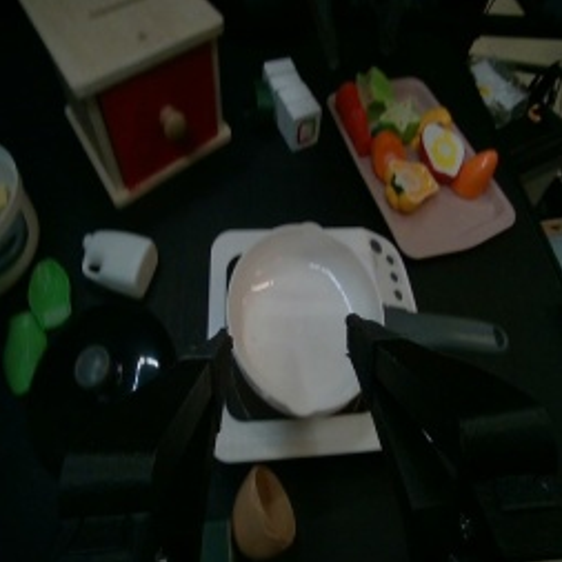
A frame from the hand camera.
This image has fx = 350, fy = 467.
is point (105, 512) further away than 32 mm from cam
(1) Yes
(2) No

(1) Yes

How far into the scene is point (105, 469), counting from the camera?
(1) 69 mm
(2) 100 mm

(1) 69 mm

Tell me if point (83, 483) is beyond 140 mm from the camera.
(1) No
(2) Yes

(1) No

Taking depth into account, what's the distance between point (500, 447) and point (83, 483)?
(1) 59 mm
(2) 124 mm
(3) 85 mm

(3) 85 mm

